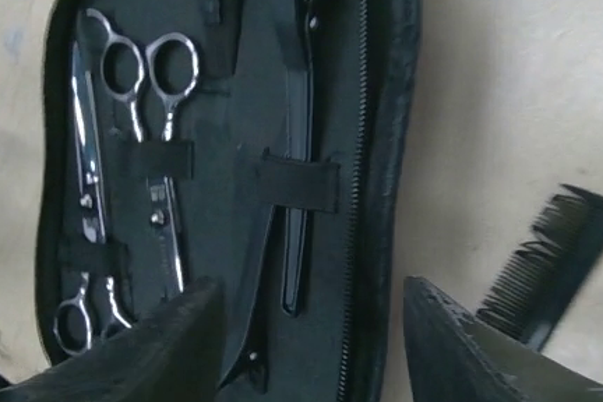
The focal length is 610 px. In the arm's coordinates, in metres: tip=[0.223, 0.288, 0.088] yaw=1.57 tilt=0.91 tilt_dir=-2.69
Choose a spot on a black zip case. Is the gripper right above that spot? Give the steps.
Black zip case: pixel (257, 193)
Where the gripper would land: (372, 274)
Error right in the picture ≈ -0.049 m
Error up in the picture ≈ 0.023 m
Picture right, in the arm's axes = (cos(yaw), sin(yaw)) = (cos(1.57), sin(1.57)) = (0.001, 1.000)
Picture up, in the arm's axes = (-sin(yaw), cos(yaw)) = (-1.000, 0.001)
Move = error right · picture right + error up · picture up = -0.049 · (0.001, 1.000) + 0.023 · (-1.000, 0.001) = (-0.023, -0.049) m
New position = tip + move = (0.223, 0.288) + (-0.023, -0.049) = (0.200, 0.239) m
Distance to move = √((-0.023)² + (-0.049)²) = 0.054 m
Lined up (within 0.02 m)? 0.054 ≥ 0.02, so no
